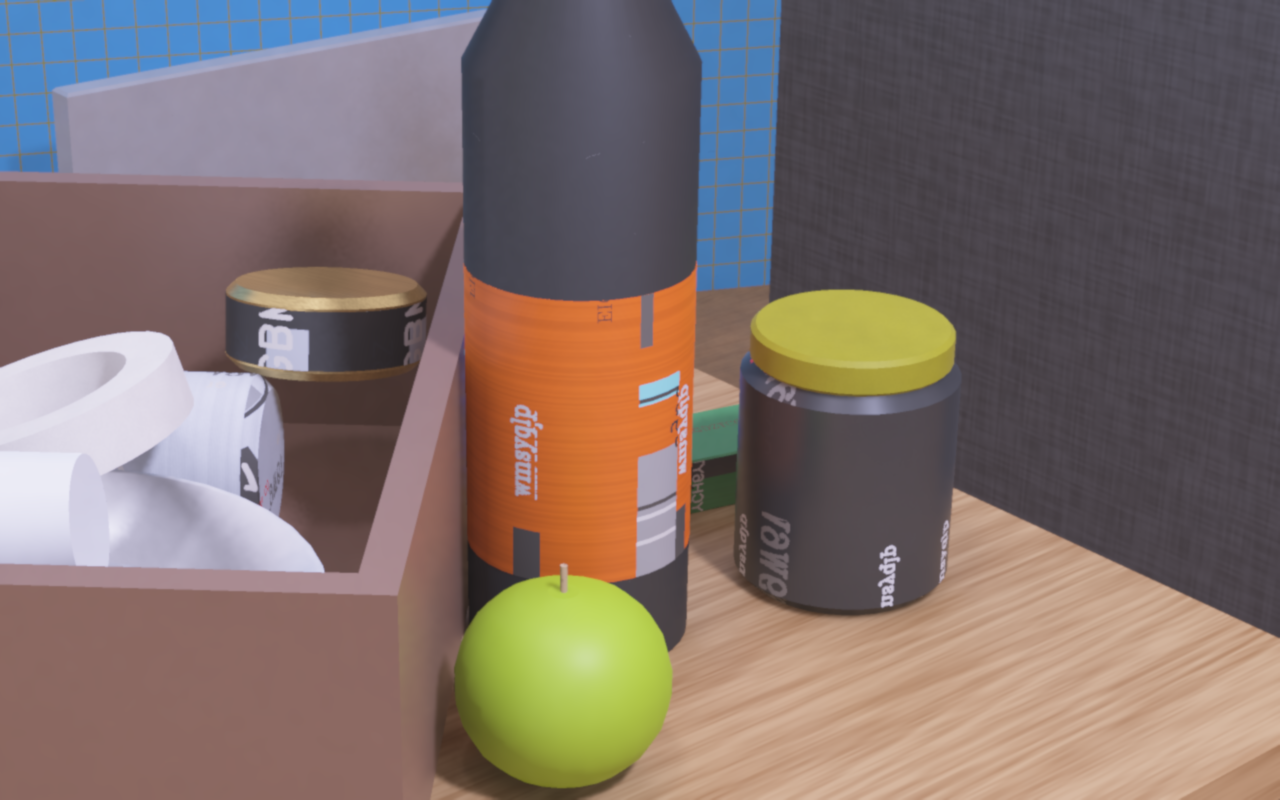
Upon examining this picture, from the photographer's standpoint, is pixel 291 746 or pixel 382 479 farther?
pixel 382 479

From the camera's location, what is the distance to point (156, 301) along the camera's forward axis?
3.635ft

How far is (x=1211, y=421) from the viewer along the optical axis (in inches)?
54.53

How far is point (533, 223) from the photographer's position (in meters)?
0.853

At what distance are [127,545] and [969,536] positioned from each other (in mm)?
361

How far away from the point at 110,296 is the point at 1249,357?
64.0 cm

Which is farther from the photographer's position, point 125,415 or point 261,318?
point 261,318

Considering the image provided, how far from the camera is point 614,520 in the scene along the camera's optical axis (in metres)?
0.899

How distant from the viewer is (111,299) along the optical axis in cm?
110.8

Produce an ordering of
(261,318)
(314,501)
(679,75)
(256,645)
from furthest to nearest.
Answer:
(314,501) > (261,318) > (679,75) > (256,645)

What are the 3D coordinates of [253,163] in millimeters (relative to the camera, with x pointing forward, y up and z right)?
(3052, 302, -494)

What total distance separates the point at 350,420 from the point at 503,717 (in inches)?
13.38

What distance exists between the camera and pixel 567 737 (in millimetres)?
814

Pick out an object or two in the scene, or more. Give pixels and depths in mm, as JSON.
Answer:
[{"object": "jar", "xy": [846, 451], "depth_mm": 936}]

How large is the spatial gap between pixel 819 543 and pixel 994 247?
1.873 feet

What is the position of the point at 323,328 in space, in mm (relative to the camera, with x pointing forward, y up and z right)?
(980, 29, -130)

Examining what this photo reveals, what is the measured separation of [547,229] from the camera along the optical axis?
0.852 metres

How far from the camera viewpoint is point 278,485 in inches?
40.12
